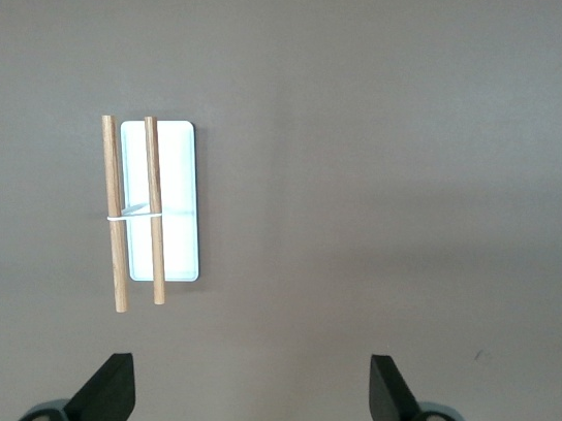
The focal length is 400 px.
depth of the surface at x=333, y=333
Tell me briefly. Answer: Close to 627 millimeters.
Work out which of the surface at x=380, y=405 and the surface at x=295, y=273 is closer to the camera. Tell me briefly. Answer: The surface at x=380, y=405, it seems.
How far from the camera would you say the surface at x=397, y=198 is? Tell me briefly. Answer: About 599 millimeters from the camera.
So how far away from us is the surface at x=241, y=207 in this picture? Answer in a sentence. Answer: That's 602 millimeters.
